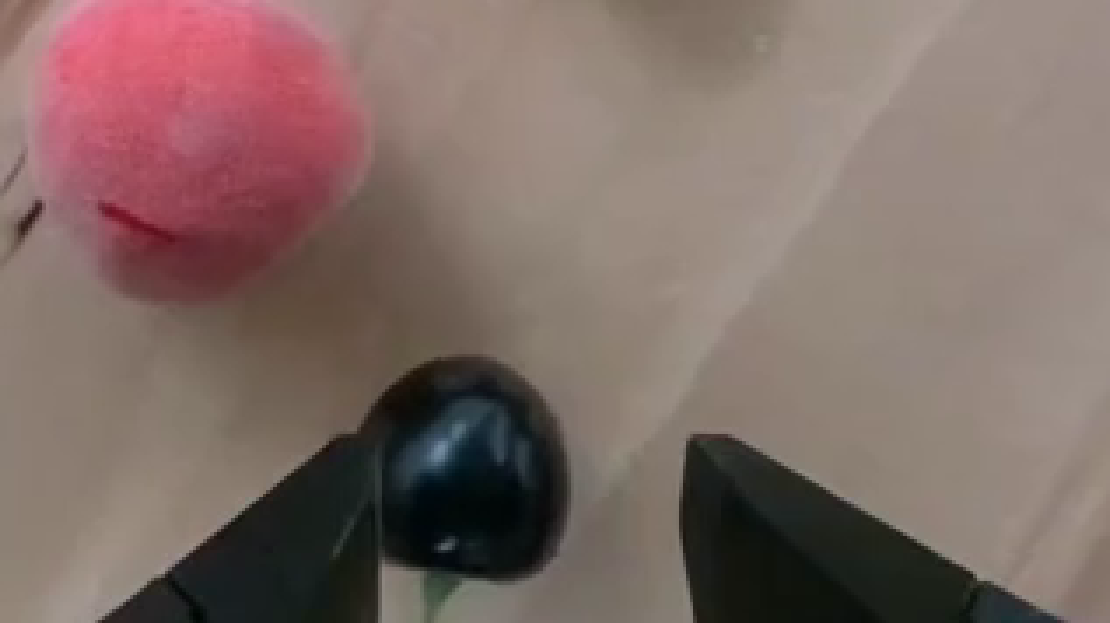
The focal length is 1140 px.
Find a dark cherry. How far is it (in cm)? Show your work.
Pixel: (477, 491)
Opposite edges: (453, 357), (486, 579)
Span in the image = √((486 - 453)² + (579 - 357)²) = 224 px
Physical span ≈ 2.5 cm
Depth = focal length · physical span / span in the image = 1140 · 2.5 / 224 = 12.7 cm
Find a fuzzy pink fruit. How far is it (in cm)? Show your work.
Pixel: (197, 113)
Opposite edges: (83, 0), (289, 247)
Span in the image = √((289 - 83)² + (247 - 0)²) = 322 px
Physical span ≈ 3.2 cm
Depth = focal length · physical span / span in the image = 1140 · 3.2 / 322 = 11.3 cm
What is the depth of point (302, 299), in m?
0.135
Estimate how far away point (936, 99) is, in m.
0.145
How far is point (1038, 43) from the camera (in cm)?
14.7
